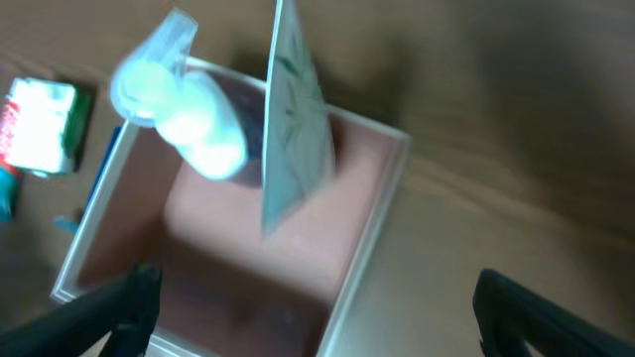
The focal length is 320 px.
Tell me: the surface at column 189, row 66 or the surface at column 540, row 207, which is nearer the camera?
the surface at column 189, row 66
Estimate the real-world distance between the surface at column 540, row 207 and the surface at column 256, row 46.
~31.2 centimeters
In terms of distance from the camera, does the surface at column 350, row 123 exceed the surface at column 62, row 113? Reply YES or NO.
NO
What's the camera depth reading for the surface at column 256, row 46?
~32.9 centimeters
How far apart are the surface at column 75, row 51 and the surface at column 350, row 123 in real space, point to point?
~32.6 centimeters
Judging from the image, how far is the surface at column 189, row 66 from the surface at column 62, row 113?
~17.0 centimeters
